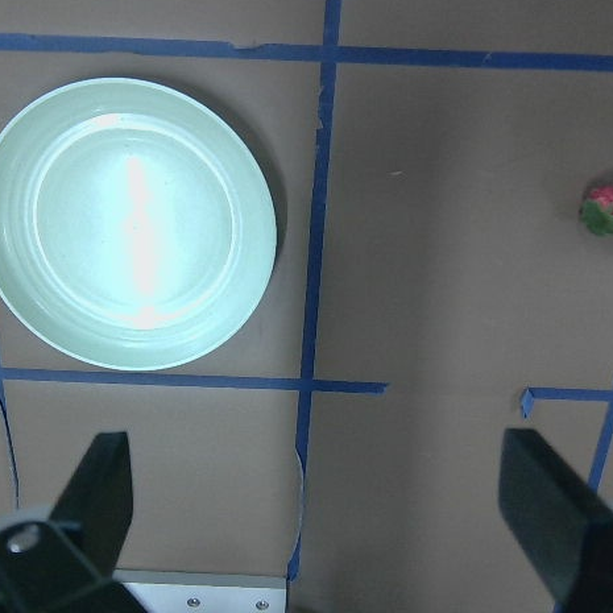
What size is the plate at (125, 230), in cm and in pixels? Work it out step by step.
Physical size ≈ 19.7 cm
Opposite edges: (17, 116), (234, 333)
Size in the image = √((234 − 17)² + (333 − 116)²) = 307 px
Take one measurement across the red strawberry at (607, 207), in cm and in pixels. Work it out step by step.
Physical size ≈ 3.1 cm
Opposite edges: (607, 186), (607, 233)
Size in the image = 233 − 186 = 47 px
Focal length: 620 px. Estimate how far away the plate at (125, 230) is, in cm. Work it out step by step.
Distance = focal length × physical size ÷ size in the image = 620 × 19.7 ÷ 307 = 39.8 cm
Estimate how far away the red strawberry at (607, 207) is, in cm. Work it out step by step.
Distance = focal length × physical size ÷ size in the image = 620 × 3.1 ÷ 47 = 40.9 cm
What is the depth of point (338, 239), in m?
0.431
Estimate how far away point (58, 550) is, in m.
0.097
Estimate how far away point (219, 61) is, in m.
0.391
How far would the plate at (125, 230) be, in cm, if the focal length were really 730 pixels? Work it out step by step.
Distance = focal length × physical size ÷ size in the image = 730 × 19.7 ÷ 307 = 46.8 cm
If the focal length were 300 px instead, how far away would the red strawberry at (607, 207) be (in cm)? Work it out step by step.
Distance = focal length × physical size ÷ size in the image = 300 × 3.1 ÷ 47 = 19.8 cm
